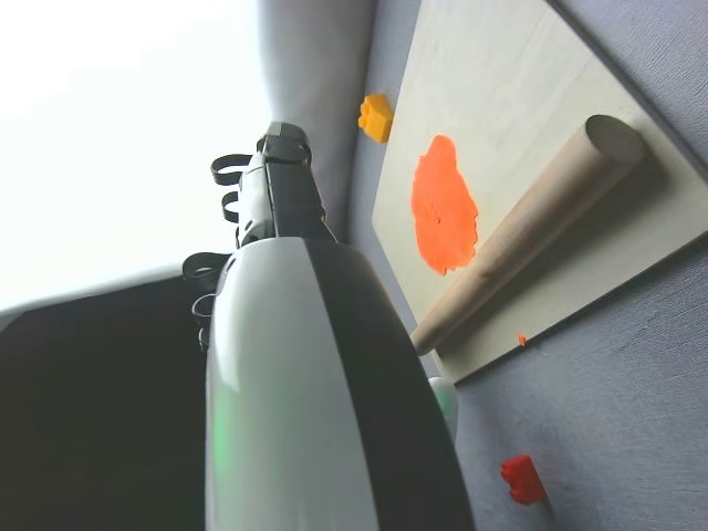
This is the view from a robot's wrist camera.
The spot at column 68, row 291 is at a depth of 50 centimeters.
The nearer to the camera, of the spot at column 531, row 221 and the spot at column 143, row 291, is the spot at column 531, row 221.
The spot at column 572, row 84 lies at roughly 15 centimeters from the camera.
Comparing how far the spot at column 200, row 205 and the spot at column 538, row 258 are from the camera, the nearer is the spot at column 538, row 258.
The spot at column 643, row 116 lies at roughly 13 centimeters from the camera.
